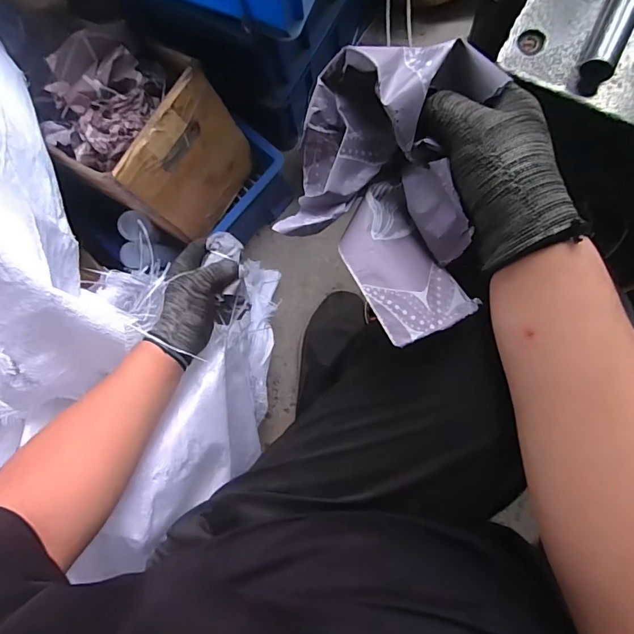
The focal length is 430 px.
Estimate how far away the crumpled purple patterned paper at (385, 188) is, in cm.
30.7
